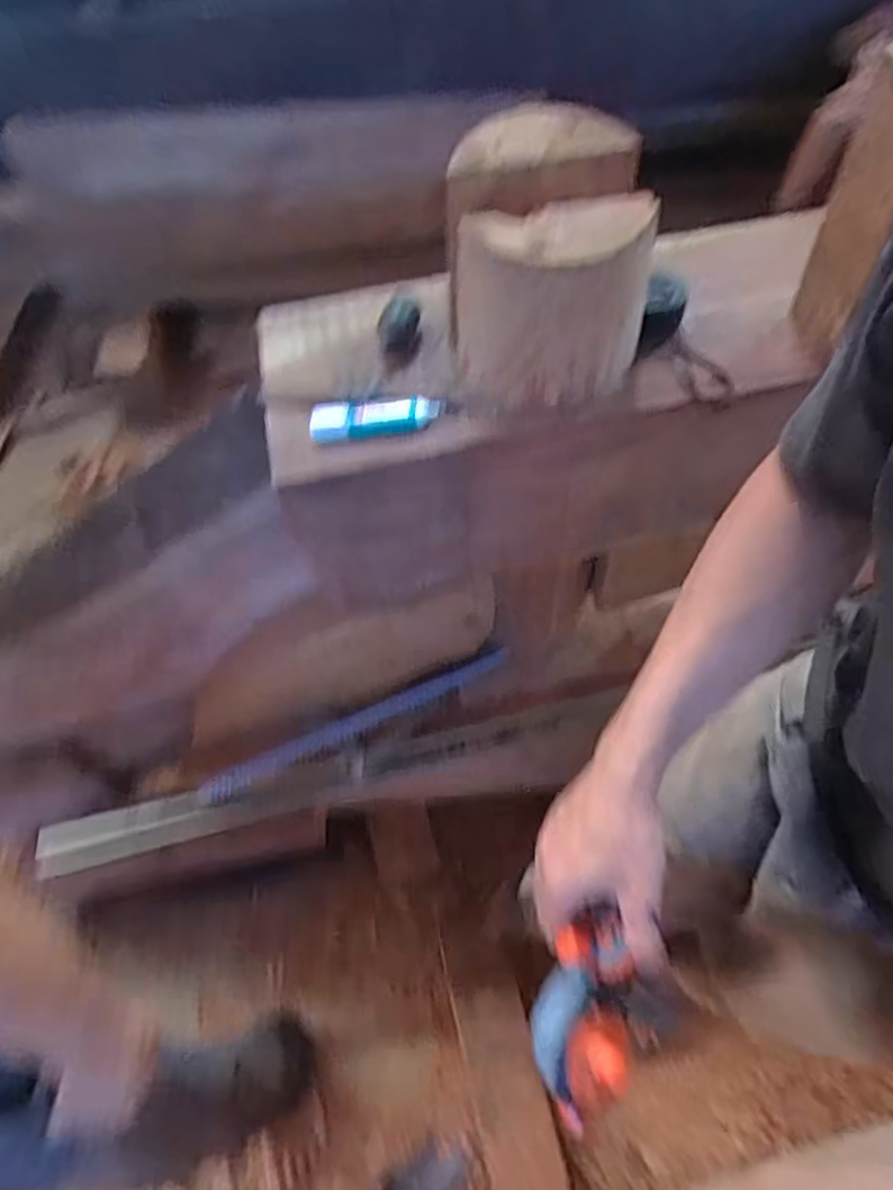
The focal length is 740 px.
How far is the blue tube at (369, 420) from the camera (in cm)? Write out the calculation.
Edge pixels: (308, 425), (445, 411)
Real size ~ 12.8 cm
Size in the image = sqrt((445 - 308)**2 + (425 - 411)**2) = 138 px
Depth = focal length * real size / size in the image = 740 * 12.8 / 138 = 68.6 cm
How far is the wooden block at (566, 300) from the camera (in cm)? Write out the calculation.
Edge pixels: (558, 203), (556, 407)
Real size ~ 17.6 cm
Size in the image = sqrt((558 - 556)**2 + (407 - 203)**2) = 204 px
Depth = focal length * real size / size in the image = 740 * 17.6 / 204 = 63.8 cm
